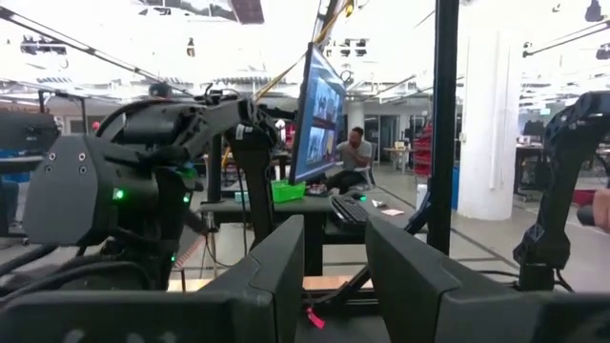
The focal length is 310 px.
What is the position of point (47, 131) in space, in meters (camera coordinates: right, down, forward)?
(-2.892, -0.470, 3.390)

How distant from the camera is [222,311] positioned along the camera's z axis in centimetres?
3.5

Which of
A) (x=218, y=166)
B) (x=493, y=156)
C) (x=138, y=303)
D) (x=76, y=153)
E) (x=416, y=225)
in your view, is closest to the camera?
(x=138, y=303)

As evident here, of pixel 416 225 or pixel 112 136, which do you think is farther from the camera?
pixel 416 225

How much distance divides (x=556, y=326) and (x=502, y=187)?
14.328 feet

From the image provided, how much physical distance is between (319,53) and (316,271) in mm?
721

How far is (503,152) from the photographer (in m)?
3.663

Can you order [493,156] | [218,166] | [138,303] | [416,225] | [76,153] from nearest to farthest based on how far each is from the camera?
[138,303] < [76,153] < [416,225] < [218,166] < [493,156]

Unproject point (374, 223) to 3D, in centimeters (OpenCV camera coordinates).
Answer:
(2.1, 1.5, 9.7)

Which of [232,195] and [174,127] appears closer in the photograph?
[174,127]

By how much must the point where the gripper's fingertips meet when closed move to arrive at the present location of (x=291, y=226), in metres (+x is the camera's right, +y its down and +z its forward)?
(-0.015, -0.003, -0.015)

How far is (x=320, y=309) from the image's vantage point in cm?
66.0

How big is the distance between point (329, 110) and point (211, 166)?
1.600 feet

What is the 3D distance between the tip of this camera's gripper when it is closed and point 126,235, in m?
0.210

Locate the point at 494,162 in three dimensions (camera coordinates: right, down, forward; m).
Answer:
(2.211, -0.141, 3.638)

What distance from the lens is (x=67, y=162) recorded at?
214 mm

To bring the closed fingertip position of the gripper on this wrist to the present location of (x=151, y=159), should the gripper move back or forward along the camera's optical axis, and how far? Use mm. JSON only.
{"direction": "forward", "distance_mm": 161}

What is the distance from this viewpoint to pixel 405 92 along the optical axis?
4.851 metres

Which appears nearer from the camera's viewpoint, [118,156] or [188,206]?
[118,156]

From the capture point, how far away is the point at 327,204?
41.74 inches

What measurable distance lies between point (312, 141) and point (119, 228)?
823 mm

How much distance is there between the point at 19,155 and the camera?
3.168 metres

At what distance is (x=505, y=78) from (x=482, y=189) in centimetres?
131.3

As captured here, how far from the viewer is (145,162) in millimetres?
267

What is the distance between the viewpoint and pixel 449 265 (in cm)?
6.9

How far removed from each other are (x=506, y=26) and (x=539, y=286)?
3.872 metres

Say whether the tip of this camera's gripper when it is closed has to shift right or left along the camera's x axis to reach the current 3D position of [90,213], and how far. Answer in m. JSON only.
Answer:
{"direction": "left", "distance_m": 0.158}
